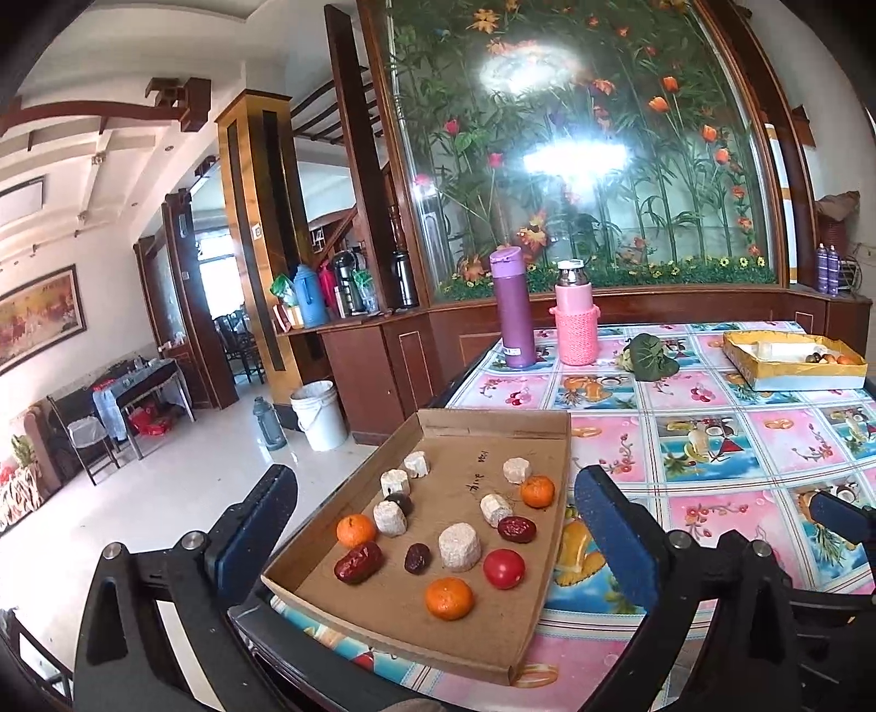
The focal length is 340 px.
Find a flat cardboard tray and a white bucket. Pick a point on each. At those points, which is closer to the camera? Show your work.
Flat cardboard tray: at (493, 424), depth ≈ 41.7 cm
White bucket: at (321, 415), depth ≈ 192.3 cm
Depths: 41.7 < 192.3
Closer: flat cardboard tray
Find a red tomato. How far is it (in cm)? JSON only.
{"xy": [504, 568], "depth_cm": 20.5}
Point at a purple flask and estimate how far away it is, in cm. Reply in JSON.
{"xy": [512, 306], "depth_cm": 60.0}
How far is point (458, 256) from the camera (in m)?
1.58
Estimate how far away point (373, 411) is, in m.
1.85
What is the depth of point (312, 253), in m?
2.19
